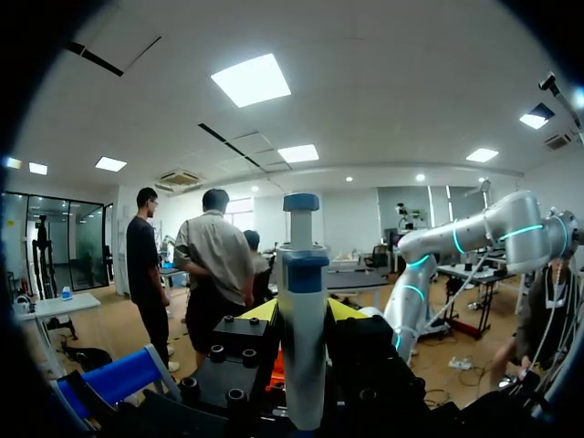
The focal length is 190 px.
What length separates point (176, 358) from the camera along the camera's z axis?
138.2 cm

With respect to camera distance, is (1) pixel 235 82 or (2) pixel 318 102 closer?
(1) pixel 235 82

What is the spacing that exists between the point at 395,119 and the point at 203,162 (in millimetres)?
3161

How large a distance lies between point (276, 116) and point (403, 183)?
4.026 m

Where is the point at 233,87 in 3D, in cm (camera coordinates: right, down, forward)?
(-62.1, -128.5, 133.7)

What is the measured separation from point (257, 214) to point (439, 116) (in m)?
4.913

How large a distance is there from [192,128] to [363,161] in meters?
3.069

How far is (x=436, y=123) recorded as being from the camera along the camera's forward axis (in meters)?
1.878

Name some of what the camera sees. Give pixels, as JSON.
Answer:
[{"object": "pipette", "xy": [301, 309]}]

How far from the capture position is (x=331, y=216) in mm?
5234

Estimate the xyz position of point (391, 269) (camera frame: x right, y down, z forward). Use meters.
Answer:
(2.245, 1.036, 4.429)

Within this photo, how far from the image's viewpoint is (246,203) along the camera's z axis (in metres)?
5.473

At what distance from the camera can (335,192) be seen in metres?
5.245

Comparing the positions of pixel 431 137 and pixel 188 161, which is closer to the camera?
pixel 431 137

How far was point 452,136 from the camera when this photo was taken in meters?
2.086

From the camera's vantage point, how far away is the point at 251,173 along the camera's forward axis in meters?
3.980

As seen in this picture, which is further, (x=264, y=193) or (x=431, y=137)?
(x=264, y=193)

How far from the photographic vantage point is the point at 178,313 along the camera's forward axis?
8.388ft
